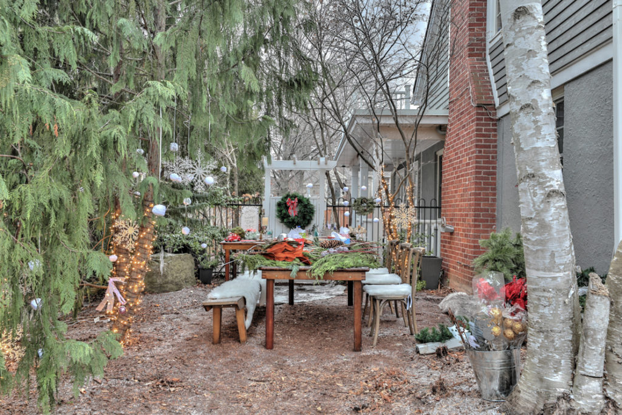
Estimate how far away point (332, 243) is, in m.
5.668
